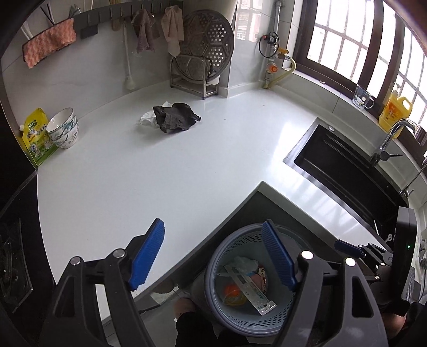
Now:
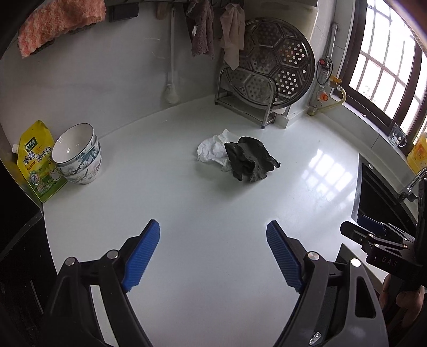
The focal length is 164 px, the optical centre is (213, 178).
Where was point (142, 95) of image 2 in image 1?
[108, 86]
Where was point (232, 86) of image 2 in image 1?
[180, 71]
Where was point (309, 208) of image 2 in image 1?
[224, 149]
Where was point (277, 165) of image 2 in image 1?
[198, 119]
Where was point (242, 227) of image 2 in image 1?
[156, 160]
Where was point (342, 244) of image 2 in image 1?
[262, 182]
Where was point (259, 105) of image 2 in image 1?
[198, 81]
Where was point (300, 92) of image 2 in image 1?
[226, 62]
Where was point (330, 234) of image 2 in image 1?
[245, 171]
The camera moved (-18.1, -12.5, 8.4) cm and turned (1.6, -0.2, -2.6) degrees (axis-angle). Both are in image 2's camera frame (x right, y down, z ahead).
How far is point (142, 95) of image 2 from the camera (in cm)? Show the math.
In image 1: (108, 86)
Lens distortion: too large to triangulate
Depth by eye ~ 37.0 cm
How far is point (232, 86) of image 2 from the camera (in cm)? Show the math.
In image 1: (180, 71)
Lens distortion: too large to triangulate
Depth by eye ~ 49.5 cm
